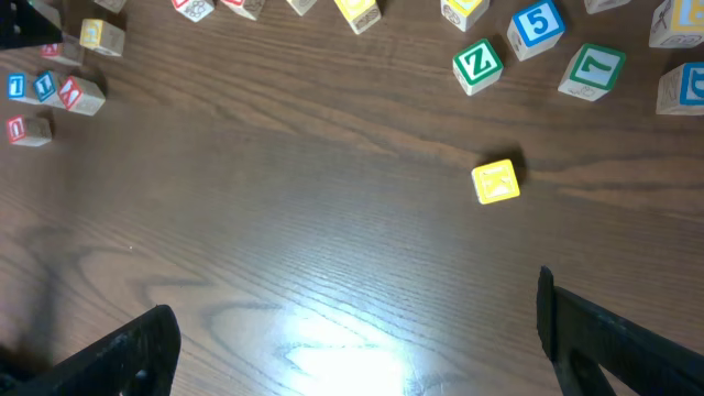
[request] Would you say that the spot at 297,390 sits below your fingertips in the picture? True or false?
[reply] True
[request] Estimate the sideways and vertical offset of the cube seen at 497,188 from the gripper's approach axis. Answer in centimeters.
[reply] Right by 11.8 centimeters, down by 4.2 centimeters
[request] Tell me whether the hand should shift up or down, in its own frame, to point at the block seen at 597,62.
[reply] Up
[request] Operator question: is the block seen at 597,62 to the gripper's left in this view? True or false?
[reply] False
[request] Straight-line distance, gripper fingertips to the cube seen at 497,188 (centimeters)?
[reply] 22.9 centimeters
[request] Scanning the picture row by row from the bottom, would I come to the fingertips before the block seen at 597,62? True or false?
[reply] True
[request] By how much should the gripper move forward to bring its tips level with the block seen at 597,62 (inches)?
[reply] 8.4 inches
